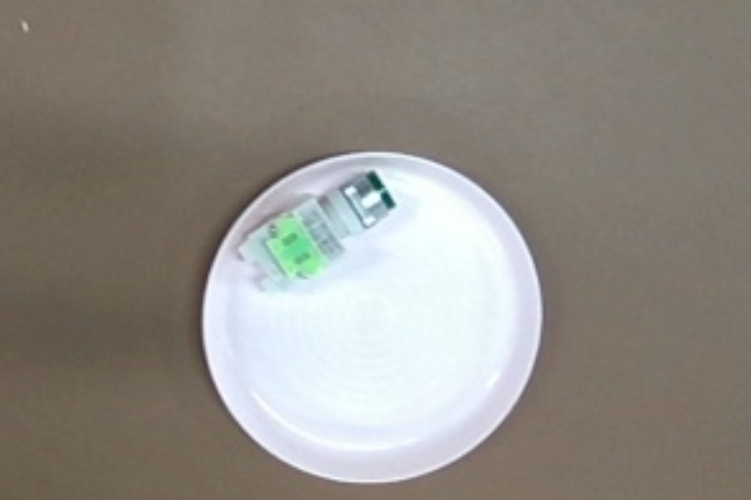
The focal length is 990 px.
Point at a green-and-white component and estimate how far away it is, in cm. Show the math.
Position in the image: (293, 247)
Endpoints: (259, 271), (383, 188)
Size in pixels = sqrt((383 - 259)^2 + (271 - 188)^2) = 149 px
Actual size: about 7.8 cm
Depth = focal length * actual size / size in pixels = 990 * 7.8 / 149 = 51.8 cm
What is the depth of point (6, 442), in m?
0.562
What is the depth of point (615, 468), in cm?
57.5
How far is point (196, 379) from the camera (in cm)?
55.6
